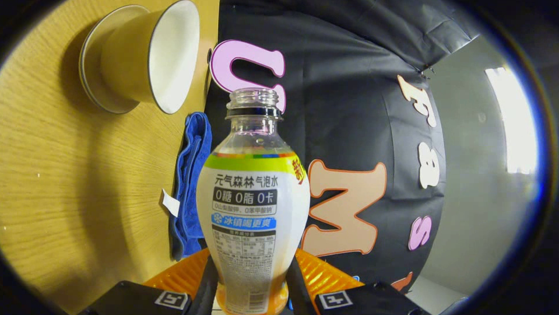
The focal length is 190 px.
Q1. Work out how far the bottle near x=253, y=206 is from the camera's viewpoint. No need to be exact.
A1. 0.07m.

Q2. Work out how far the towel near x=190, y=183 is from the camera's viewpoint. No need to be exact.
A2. 0.35m.

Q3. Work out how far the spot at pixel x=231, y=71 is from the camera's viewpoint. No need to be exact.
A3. 0.58m.

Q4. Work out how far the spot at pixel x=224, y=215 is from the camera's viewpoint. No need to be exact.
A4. 0.07m.

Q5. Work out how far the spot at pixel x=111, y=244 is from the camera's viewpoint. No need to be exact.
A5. 0.11m.

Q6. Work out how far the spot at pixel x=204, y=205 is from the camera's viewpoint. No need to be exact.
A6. 0.08m.

